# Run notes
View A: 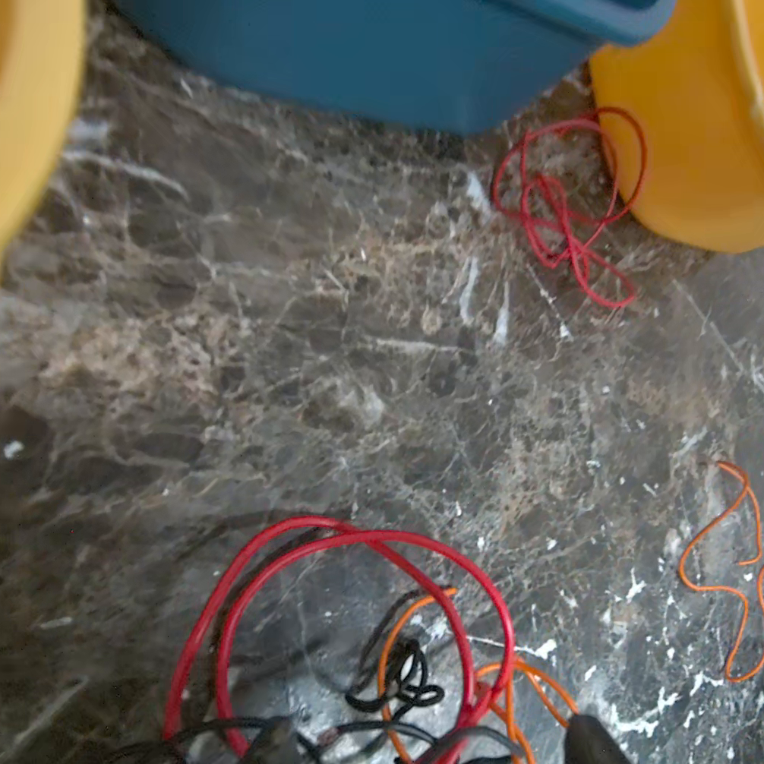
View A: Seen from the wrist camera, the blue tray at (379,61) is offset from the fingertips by 0.010 m left.
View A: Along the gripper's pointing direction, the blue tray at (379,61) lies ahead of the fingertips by 0.086 m.
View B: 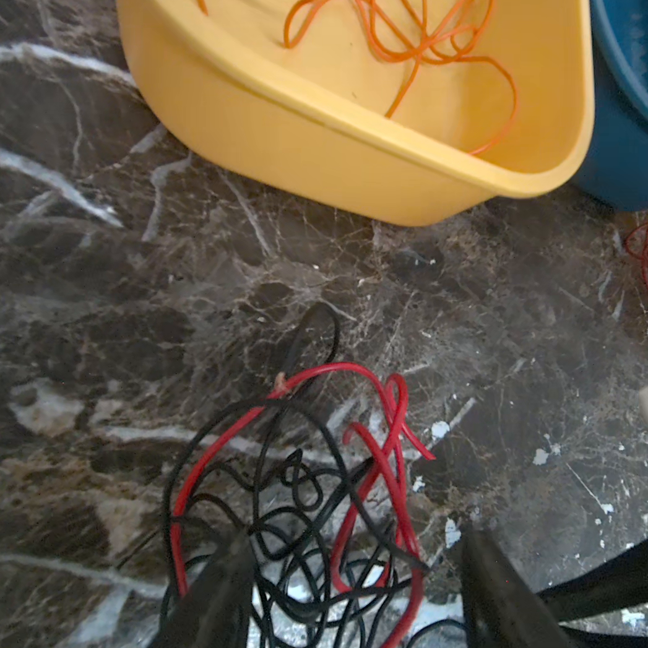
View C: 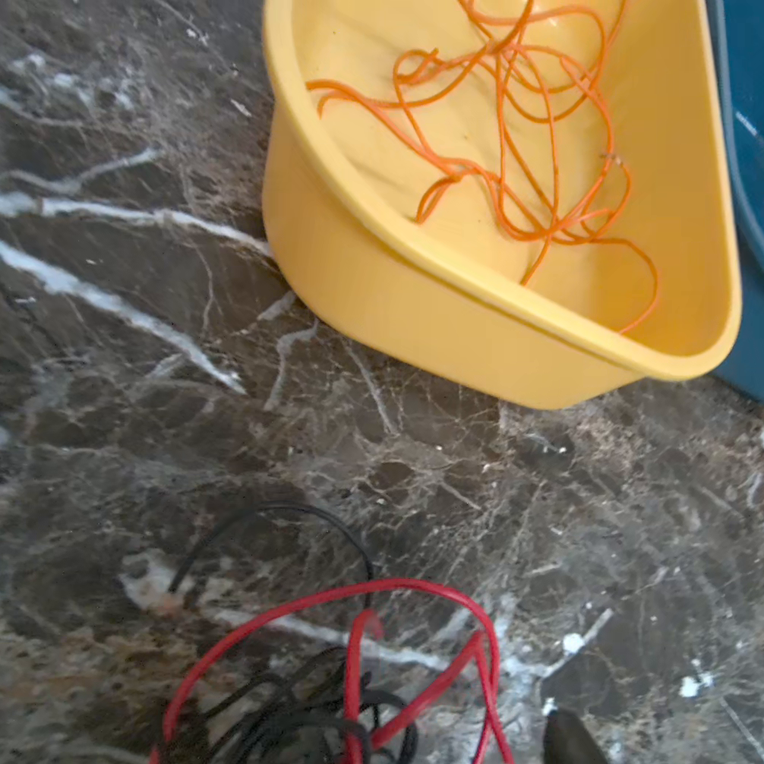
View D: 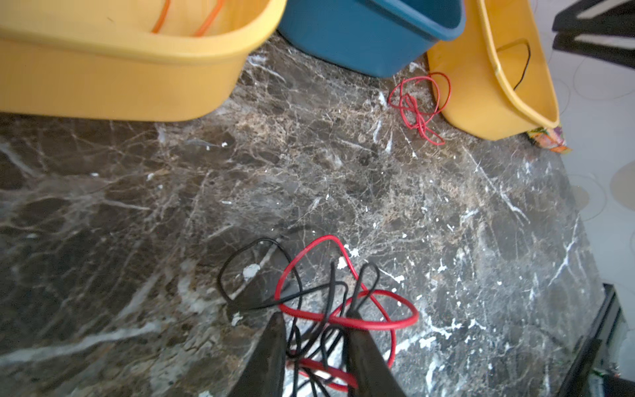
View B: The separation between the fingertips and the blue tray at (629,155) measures 0.218 m.
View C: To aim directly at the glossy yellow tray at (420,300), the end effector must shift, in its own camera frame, up.
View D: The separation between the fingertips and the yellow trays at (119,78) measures 0.111 m.
